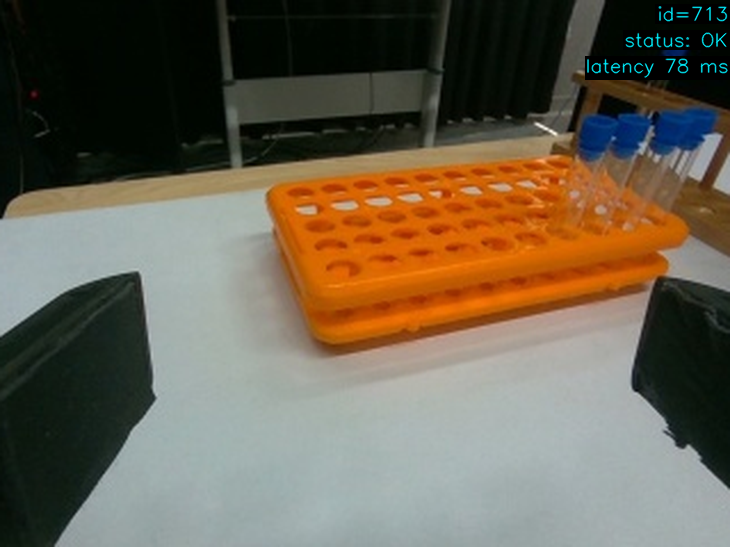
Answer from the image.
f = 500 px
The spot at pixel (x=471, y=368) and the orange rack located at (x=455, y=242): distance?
6.9 centimeters
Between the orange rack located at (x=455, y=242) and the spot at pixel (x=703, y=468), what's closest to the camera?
the spot at pixel (x=703, y=468)
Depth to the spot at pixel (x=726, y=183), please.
49.0 centimeters
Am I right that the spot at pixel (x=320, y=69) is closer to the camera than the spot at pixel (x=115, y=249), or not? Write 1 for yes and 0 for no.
0
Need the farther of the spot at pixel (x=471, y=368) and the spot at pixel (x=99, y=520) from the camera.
the spot at pixel (x=471, y=368)
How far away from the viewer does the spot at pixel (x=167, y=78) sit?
147.8 centimeters
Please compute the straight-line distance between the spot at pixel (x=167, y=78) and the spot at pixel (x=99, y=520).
154.7 centimeters
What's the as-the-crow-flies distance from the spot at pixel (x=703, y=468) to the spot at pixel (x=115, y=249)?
36.3 centimeters
